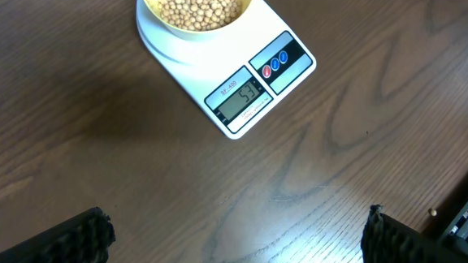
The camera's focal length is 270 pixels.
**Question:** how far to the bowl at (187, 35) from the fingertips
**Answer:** approx 22.6 centimetres

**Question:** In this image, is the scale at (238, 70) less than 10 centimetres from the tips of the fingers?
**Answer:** nope

